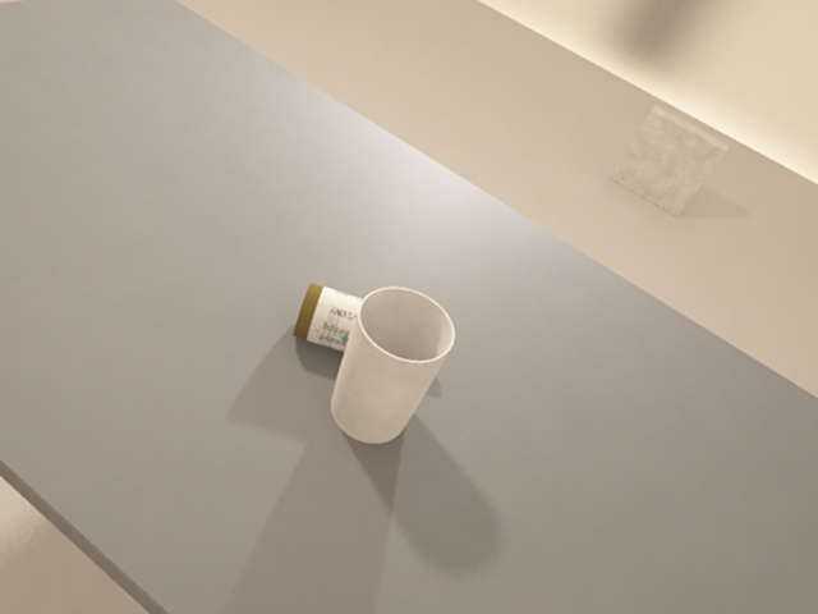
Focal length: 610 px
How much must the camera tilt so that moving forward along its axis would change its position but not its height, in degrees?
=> 42
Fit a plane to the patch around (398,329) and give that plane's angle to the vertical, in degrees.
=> 1
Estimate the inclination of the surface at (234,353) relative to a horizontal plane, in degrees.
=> 0
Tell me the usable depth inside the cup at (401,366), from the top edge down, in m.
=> 0.128
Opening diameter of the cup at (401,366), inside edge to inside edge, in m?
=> 0.086
